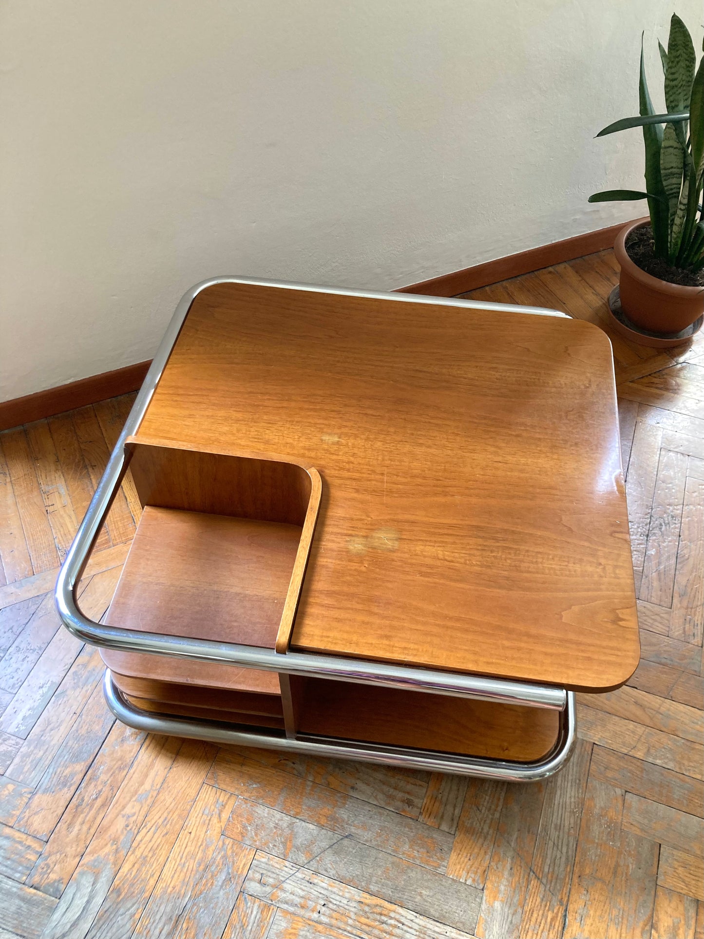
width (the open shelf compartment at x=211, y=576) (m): 0.24
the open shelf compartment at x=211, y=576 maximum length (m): 0.36
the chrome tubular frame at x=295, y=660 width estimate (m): 0.65
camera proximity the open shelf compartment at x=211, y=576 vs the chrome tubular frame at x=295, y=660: chrome tubular frame
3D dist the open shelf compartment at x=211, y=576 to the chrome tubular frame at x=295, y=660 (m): 0.29
